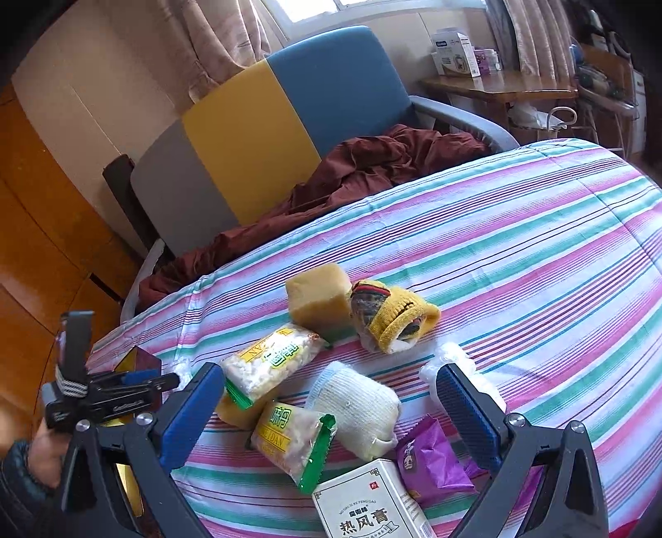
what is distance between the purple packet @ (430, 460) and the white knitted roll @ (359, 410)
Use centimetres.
6.0 cm

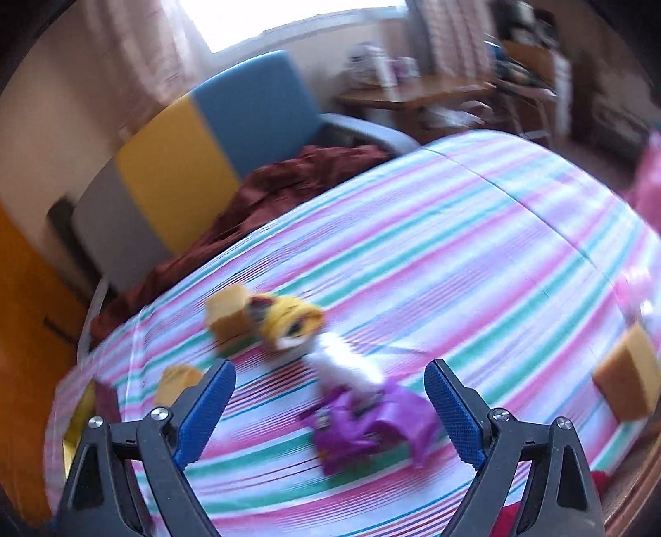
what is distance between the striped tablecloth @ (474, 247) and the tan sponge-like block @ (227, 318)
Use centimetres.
30.0 cm

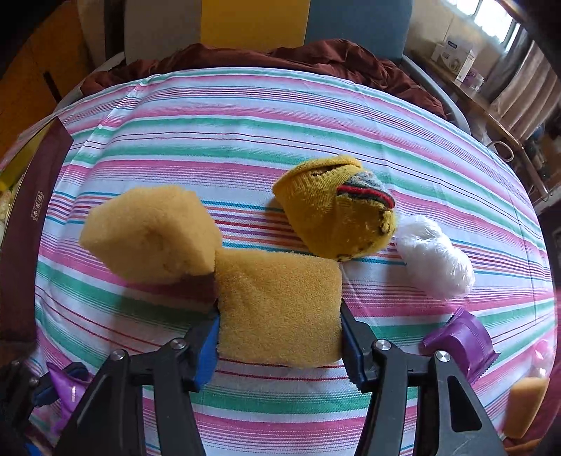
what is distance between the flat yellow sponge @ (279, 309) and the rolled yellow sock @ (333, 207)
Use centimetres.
6.1 cm

